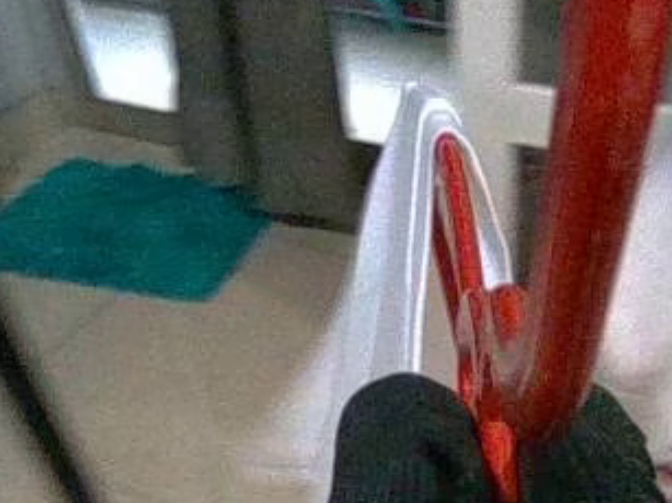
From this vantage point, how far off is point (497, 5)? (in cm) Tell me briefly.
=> I'd say 78.3 cm.
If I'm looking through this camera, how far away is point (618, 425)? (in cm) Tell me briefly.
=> Maybe 7.3 cm.
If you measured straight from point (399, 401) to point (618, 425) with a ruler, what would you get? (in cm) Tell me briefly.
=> I get 1.9 cm.
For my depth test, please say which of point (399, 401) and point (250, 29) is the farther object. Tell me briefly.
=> Point (250, 29) is the farther one.
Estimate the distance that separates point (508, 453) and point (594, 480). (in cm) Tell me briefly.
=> Just about 1.0 cm.
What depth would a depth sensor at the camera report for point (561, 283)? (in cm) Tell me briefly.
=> Close to 6.2 cm.
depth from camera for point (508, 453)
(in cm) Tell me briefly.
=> It's about 7.4 cm away.
